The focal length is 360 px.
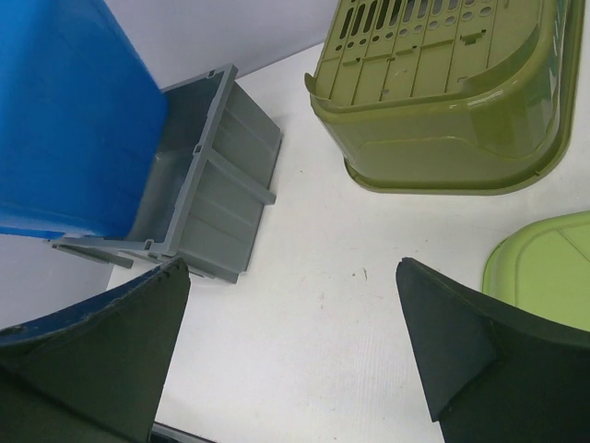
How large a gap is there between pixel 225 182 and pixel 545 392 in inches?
19.92

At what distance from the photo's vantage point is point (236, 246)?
56.2cm

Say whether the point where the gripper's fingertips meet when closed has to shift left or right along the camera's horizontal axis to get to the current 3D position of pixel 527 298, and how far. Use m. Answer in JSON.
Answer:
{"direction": "right", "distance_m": 0.186}

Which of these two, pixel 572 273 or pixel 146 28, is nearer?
pixel 572 273

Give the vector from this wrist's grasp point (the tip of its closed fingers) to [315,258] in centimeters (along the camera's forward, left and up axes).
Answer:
(36.1, -2.9, -3.2)

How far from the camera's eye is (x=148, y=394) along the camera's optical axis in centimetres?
10.9

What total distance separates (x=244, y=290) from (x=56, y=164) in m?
0.302

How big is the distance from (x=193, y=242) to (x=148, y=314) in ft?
1.294

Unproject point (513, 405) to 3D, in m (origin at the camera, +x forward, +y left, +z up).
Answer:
(0.072, -0.044, -0.037)

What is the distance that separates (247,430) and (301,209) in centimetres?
31.5

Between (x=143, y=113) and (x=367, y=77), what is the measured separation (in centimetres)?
33.2

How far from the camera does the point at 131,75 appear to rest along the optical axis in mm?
485

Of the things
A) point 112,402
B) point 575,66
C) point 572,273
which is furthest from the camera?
point 575,66

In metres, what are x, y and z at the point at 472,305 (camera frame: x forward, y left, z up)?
(0.093, -0.046, -0.021)

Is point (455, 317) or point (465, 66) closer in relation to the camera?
point (455, 317)

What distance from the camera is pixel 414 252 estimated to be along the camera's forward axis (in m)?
0.434

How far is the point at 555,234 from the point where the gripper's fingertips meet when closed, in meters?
0.254

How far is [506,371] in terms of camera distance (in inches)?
2.93

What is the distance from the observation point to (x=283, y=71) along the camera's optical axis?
2.400 ft

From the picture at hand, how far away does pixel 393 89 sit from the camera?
0.358 m

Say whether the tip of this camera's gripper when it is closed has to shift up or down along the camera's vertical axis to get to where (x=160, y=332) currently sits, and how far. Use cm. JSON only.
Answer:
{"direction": "down", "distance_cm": 1.8}

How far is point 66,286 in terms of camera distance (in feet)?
2.609

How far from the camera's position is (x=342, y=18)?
1.459 feet

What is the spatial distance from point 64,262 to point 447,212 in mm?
795

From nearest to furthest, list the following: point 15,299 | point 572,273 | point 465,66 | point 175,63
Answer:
point 572,273 < point 465,66 < point 15,299 < point 175,63

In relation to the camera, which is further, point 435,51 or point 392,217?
point 392,217

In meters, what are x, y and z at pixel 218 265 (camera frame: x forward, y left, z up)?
(0.533, 0.117, -0.061)
